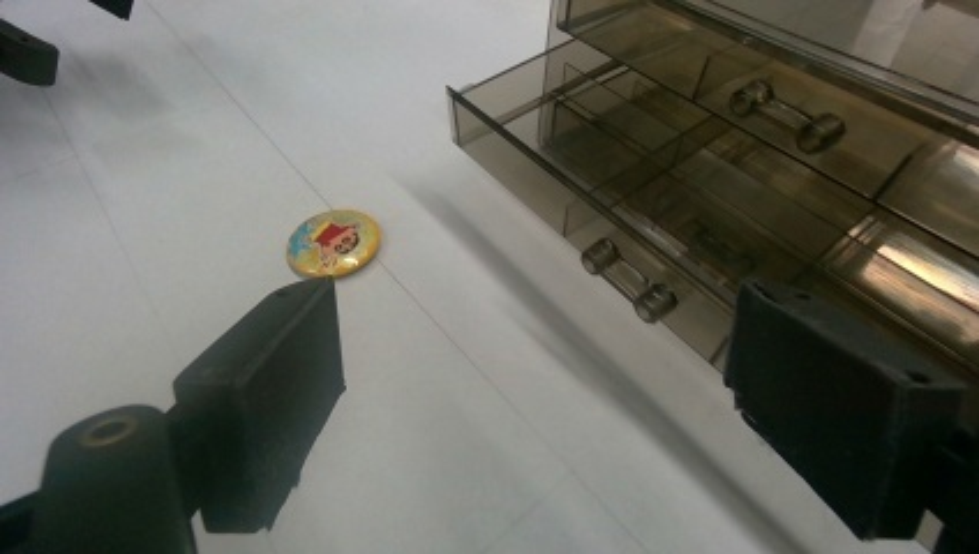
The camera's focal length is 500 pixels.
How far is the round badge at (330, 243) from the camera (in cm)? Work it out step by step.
Actual size: about 4.1 cm
Opposite edges: (289, 243), (377, 243)
Apparent size = 377 - 289 = 88 px
Depth = focal length * actual size / apparent size = 500 * 4.1 / 88 = 23.3 cm
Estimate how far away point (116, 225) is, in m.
0.250
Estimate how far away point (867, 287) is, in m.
0.183
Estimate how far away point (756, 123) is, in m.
0.171
